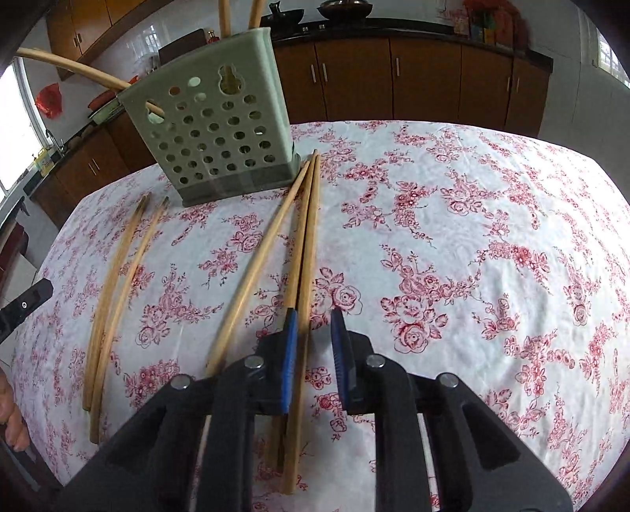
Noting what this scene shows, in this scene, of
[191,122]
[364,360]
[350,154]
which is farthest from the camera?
[350,154]

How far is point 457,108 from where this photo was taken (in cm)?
103.2

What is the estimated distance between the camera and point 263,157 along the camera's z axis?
193 millimetres

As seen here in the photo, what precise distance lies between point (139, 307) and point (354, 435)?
18.1cm

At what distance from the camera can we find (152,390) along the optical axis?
11.5cm

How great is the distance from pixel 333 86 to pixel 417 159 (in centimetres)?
113.9

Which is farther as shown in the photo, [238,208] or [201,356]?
[238,208]

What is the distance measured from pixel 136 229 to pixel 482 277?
334 mm

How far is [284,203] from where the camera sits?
0.191m

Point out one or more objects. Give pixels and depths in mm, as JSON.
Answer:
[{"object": "table", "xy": [491, 236], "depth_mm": 148}]

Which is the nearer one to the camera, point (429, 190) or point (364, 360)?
point (364, 360)

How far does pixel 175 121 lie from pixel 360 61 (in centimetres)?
120.4

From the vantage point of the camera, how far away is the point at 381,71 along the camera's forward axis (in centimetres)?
93.7

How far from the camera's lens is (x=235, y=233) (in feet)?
0.614

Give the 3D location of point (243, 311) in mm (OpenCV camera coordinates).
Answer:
(-44, 34, 144)

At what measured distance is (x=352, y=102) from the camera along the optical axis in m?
1.105

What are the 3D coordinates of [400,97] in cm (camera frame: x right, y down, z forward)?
(47.1, -86.9, 104.6)

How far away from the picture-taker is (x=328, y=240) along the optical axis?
16.9 centimetres
